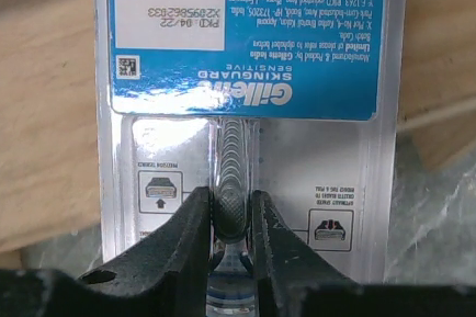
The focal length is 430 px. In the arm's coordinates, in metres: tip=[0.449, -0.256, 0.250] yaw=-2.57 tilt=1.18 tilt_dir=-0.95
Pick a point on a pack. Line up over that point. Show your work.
Pack: at (248, 47)
Going straight down, the gripper lands at: (234, 199)
Error right in the image ≈ 0.009 m
Error up in the image ≈ 0.038 m
Image right, in the arm's axes = (cos(yaw), sin(yaw)) = (cos(-2.57), sin(-2.57)) = (-0.841, -0.541)
Image up, in the arm's axes = (-sin(yaw), cos(yaw)) = (0.541, -0.841)
Move = error right * image right + error up * image up = 0.009 * (-0.841, -0.541) + 0.038 * (0.541, -0.841) = (0.013, -0.037) m
Target = tip + move = (0.449, -0.256) + (0.013, -0.037) = (0.462, -0.293) m
Distance to move = sqrt(0.013^2 + (-0.037)^2) = 0.039 m
Lined up to begin with (within 0.02 m)? 0.039 >= 0.02, so no
